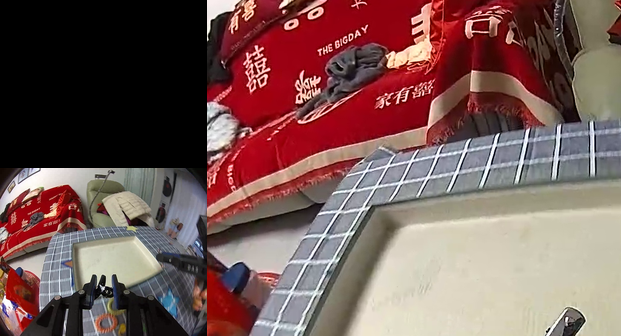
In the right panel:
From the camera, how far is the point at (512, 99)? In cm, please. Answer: 93.1 centimetres
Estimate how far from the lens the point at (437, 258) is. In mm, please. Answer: 330 millimetres
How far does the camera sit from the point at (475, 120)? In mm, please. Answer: 1024 millimetres
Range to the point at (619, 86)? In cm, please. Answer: 59.7 centimetres
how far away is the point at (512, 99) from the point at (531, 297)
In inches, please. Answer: 29.6 inches
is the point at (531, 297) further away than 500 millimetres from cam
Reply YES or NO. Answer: NO
